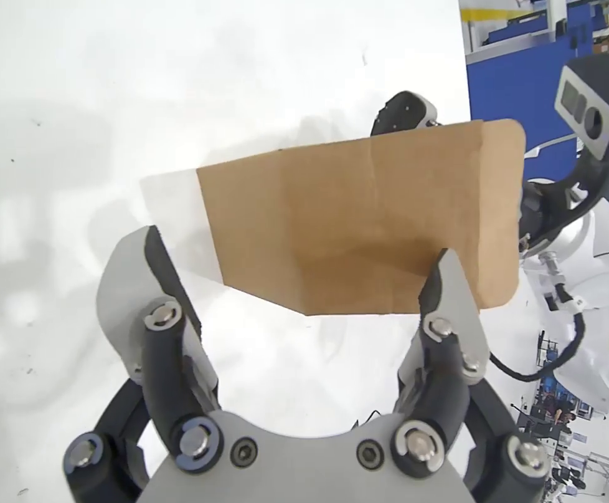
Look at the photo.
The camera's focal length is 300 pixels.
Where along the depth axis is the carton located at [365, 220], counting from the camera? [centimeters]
About 12.5 cm.

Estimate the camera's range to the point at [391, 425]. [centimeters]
Roughly 6.2 cm.

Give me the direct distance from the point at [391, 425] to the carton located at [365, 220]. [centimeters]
It comes to 8.0 cm.

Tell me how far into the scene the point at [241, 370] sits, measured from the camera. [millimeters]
Looks like 224 mm.

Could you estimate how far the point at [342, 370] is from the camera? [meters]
I'd estimate 0.318 m.

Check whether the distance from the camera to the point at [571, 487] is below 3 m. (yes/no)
No

